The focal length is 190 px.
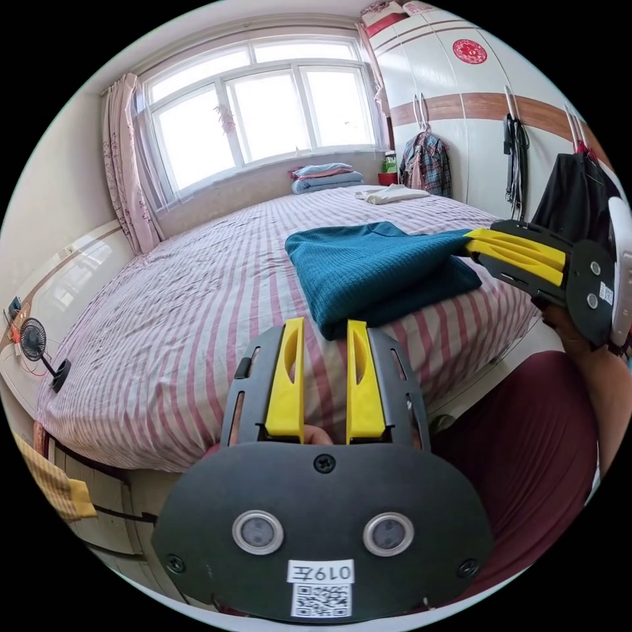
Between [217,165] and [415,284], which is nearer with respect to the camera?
[415,284]

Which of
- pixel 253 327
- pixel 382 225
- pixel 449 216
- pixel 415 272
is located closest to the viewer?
pixel 415 272

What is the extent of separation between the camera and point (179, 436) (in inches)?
10.77

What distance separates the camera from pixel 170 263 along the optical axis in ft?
3.565

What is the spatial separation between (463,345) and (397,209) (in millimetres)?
893

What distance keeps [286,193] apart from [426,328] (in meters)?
3.031

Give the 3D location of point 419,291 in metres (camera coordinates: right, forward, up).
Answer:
(0.187, 0.315, 0.054)

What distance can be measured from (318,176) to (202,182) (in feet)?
6.443

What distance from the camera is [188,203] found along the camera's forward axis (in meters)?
2.137

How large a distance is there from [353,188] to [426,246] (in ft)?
6.245

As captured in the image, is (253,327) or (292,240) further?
(292,240)

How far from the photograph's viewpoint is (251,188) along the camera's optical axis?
91.67 inches

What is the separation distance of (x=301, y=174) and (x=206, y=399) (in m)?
2.633

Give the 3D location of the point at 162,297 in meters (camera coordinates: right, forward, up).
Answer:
(-0.705, 0.658, 0.103)

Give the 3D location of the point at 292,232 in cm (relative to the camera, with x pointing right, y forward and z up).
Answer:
(-12.9, 84.3, 42.6)

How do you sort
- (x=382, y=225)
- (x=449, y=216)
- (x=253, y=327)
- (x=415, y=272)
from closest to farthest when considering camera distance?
(x=415, y=272) < (x=253, y=327) < (x=382, y=225) < (x=449, y=216)

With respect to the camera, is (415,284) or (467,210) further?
(467,210)

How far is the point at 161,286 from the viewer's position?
30.35 inches

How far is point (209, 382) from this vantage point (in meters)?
0.297

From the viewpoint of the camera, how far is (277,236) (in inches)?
33.49

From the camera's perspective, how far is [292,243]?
55.8cm

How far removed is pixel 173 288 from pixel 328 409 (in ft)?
2.817

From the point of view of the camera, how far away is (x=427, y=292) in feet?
1.024
